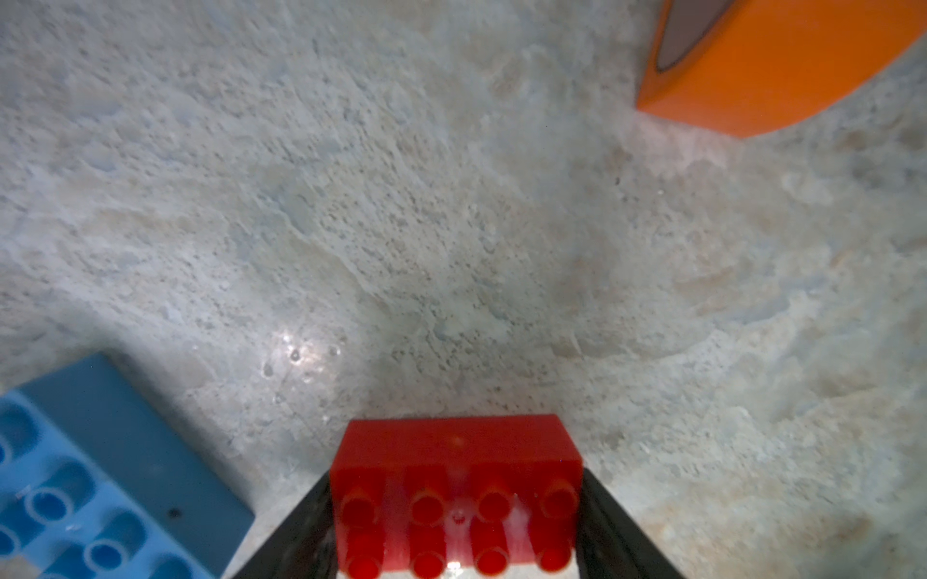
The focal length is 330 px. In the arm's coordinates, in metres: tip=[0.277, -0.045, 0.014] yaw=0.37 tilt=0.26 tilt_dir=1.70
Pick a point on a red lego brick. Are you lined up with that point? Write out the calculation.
Red lego brick: pixel (456, 482)
Going straight down, the gripper lands at: (458, 479)
Error right in the picture ≈ -0.001 m
Error up in the picture ≈ 0.010 m
Picture right, in the arm's axes = (cos(yaw), sin(yaw)) = (cos(0.37), sin(0.37)) = (0.932, 0.362)
Picture up, in the arm's axes = (-sin(yaw), cos(yaw)) = (-0.362, 0.932)
Move = error right · picture right + error up · picture up = -0.001 · (0.932, 0.362) + 0.010 · (-0.362, 0.932) = (-0.005, 0.009) m
New position = tip + move = (0.277, -0.045) + (-0.005, 0.009) = (0.272, -0.036) m
Distance to move = √((-0.005)² + 0.009²) = 0.010 m
Lined up (within 0.02 m)? 0.010 < 0.02, so yes
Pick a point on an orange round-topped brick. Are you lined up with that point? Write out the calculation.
Orange round-topped brick: pixel (783, 60)
Going straight down, the gripper lands at: (458, 479)
Error right in the picture ≈ 0.060 m
Error up in the picture ≈ 0.097 m
Picture right, in the arm's axes = (cos(yaw), sin(yaw)) = (cos(0.37), sin(0.37)) = (0.932, 0.362)
Picture up, in the arm's axes = (-sin(yaw), cos(yaw)) = (-0.362, 0.932)
Move = error right · picture right + error up · picture up = 0.060 · (0.932, 0.362) + 0.097 · (-0.362, 0.932) = (0.021, 0.112) m
New position = tip + move = (0.277, -0.045) + (0.021, 0.112) = (0.298, 0.067) m
Distance to move = √(0.021² + 0.112²) = 0.114 m
Lined up (within 0.02 m)? 0.114 ≥ 0.02, so no
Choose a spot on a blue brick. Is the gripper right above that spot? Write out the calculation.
Blue brick: pixel (101, 475)
Going straight down, the gripper lands at: (458, 479)
Error right in the picture ≈ -0.088 m
Error up in the picture ≈ 0.013 m
Picture right, in the arm's axes = (cos(yaw), sin(yaw)) = (cos(0.37), sin(0.37)) = (0.932, 0.362)
Picture up, in the arm's axes = (-sin(yaw), cos(yaw)) = (-0.362, 0.932)
Move = error right · picture right + error up · picture up = -0.088 · (0.932, 0.362) + 0.013 · (-0.362, 0.932) = (-0.087, -0.020) m
New position = tip + move = (0.277, -0.045) + (-0.087, -0.020) = (0.190, -0.065) m
Distance to move = √((-0.087)² + (-0.020)²) = 0.089 m
Lined up (within 0.02 m)? 0.089 ≥ 0.02, so no
